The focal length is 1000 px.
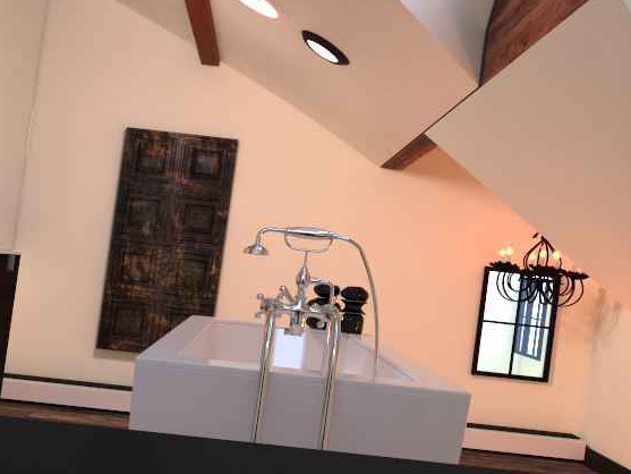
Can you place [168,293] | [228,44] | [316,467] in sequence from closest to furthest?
1. [316,467]
2. [228,44]
3. [168,293]

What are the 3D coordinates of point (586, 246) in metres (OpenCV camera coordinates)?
(0.85, 0.03, 3.19)

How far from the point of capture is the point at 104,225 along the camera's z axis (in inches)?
227

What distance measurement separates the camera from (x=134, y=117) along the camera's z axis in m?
5.81

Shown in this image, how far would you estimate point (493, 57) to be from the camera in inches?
124

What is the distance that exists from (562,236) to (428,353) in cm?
259

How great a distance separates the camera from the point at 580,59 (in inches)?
96.1

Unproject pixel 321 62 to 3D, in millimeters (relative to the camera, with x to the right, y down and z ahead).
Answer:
(24, -764, 4431)

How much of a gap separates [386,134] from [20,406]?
247 centimetres

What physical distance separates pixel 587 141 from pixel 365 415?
95 centimetres

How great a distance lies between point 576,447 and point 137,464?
5.40 meters

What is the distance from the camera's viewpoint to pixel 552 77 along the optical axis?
2.67m

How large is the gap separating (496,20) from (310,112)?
2596mm

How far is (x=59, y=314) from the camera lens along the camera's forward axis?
573 cm

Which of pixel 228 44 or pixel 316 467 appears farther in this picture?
pixel 228 44

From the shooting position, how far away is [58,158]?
5.77 m

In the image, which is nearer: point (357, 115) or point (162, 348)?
point (162, 348)

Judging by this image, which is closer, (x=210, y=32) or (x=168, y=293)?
(x=210, y=32)

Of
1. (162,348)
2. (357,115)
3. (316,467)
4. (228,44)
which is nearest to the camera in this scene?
(316,467)

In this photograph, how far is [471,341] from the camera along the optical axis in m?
5.88

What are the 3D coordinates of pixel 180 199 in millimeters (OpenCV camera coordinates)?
(-774, -217, 5737)

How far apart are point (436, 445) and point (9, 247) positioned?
3830 millimetres

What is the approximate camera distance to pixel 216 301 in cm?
579
